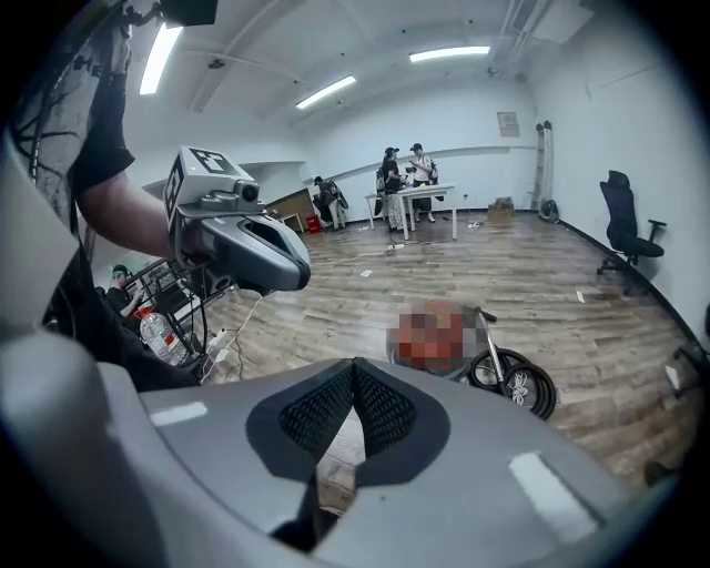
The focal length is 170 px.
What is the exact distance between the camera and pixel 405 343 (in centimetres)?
49.5

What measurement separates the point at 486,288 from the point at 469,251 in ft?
2.619

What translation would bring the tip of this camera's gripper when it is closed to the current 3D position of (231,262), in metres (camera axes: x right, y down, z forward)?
(-0.095, -0.065, 0.014)

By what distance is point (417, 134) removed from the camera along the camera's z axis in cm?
293.1

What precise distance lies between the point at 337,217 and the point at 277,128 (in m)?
2.765

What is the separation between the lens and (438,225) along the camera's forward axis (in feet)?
9.406

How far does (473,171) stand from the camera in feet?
9.528

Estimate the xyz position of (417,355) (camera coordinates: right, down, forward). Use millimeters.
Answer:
(191, 239, 464)

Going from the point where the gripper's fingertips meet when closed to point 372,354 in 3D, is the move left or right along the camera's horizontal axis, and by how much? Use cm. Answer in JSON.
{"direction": "right", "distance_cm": 11.3}

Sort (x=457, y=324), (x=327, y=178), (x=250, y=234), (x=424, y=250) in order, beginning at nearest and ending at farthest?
(x=250, y=234)
(x=457, y=324)
(x=424, y=250)
(x=327, y=178)

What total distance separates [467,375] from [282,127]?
5422mm

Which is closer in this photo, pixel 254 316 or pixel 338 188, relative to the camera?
pixel 254 316

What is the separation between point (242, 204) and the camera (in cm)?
15.6

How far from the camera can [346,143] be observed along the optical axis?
3558 millimetres

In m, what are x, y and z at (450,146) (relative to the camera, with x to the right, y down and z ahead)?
(2.094, -2.828, 2.812)

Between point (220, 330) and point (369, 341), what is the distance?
161.3 centimetres

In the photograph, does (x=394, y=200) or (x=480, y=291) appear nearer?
(x=480, y=291)

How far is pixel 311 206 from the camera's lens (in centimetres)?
479.3

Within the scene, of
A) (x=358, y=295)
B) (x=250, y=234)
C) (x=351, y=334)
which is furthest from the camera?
(x=358, y=295)

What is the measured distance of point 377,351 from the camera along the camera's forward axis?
0.973 m

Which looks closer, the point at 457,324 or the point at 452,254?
the point at 457,324

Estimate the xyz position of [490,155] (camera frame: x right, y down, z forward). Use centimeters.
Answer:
(293.0, -260.6, 253.5)

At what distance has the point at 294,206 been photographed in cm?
501.5

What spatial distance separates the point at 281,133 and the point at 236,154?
149.5cm

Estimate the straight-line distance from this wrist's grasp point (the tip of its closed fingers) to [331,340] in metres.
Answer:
1.113

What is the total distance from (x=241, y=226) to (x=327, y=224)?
4.816 meters

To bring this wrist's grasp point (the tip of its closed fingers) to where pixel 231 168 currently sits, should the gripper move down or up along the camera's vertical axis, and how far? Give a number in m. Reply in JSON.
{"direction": "up", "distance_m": 0.187}
